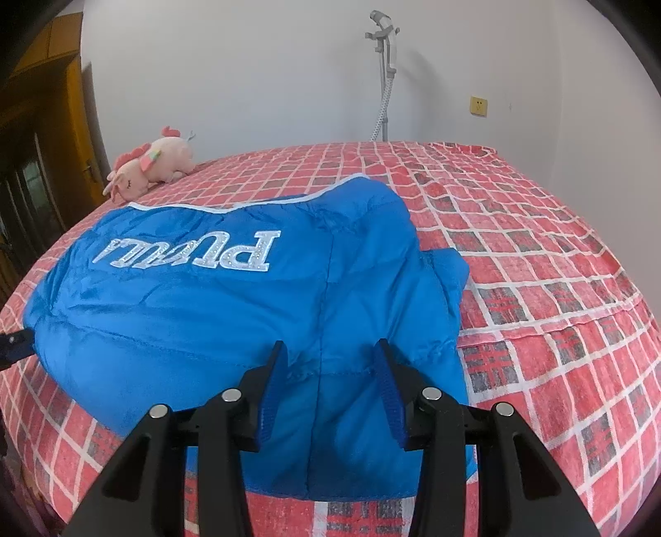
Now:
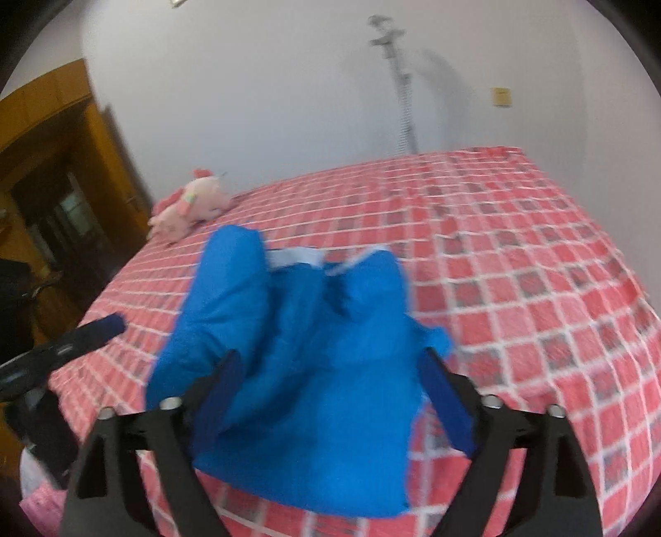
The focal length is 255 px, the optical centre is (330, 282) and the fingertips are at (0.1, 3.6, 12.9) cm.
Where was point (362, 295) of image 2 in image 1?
[356, 209]
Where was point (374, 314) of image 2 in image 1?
[375, 227]
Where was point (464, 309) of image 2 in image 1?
[464, 252]
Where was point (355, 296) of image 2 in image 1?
[347, 212]
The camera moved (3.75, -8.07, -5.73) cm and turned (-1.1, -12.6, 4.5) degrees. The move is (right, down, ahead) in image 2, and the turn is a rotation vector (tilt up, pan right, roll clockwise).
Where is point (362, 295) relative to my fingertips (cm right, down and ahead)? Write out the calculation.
Same point in image 1: (356, 209)
Lens distortion: small
Without the rotation = (356, 209) rotated by (1.1, 12.6, -4.5) degrees = (409, 196)
Parallax in y = 196 - 295 = -99 px
Pixels from centre = 196 - 282 = -86 px
Depth = (focal length * move down - pixels from centre * move ahead) / parallax = (255 * (-8.07) - (-86) * (-5.73)) / (-99) = (-2057.85 - 492.78) / (-99) = -2550.63 / (-99) = 25.8 cm
Right of the camera = (x - centre x) * depth / focal length = (362 - 330) * 25.8 / 255 = 3.2 cm
Down from the camera = (y - centre y) * depth / focal length = (295 - 282) * 25.8 / 255 = 1.3 cm
From the fingertips = (right, down, depth) - fingertips = (3.2, 1.3, 25.8) - (0.1, 3.6, 12.9) = (3.1, -2.3, 12.9) cm
If I closed now, would that point be between the fingertips? no
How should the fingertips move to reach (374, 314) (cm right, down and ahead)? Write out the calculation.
Same point in image 1: (375, 227)
Lens distortion: small
Without the rotation = (375, 227) rotated by (1.1, 12.6, -4.5) degrees = (431, 212)
Parallax in y = 212 - 314 = -102 px
Pixels from centre = 212 - 282 = -70 px
Depth = (focal length * move down - pixels from centre * move ahead) / parallax = (255 * (-8.07) - (-70) * (-5.73)) / (-102) = (-2057.85 - 401.1) / (-102) = -2458.95 / (-102) = 24.1 cm
Right of the camera: about 4.2 cm
Down from the camera: about 3.2 cm
From the fingertips = (right, down, depth) - fingertips = (4.2, 3.2, 24.1) - (0.1, 3.6, 12.9) = (4.1, -0.4, 11.2) cm
If I closed now, would that point be between the fingertips? no
